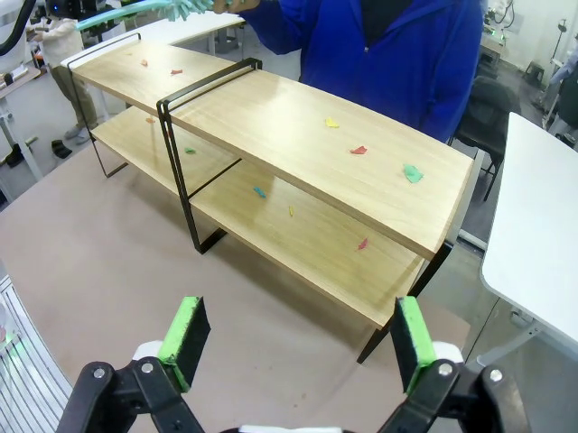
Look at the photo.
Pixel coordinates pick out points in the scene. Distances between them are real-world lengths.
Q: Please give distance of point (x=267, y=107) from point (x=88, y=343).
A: 54.9 cm
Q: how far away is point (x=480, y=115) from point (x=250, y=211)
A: 223.7 cm
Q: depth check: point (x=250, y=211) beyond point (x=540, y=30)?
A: no
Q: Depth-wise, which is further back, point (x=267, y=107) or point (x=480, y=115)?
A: point (x=480, y=115)
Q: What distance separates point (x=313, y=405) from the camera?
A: 49.6 cm
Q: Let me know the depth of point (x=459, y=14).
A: 48.2 cm
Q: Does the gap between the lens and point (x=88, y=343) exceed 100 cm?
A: no
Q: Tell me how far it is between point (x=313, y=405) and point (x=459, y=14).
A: 76.9 cm
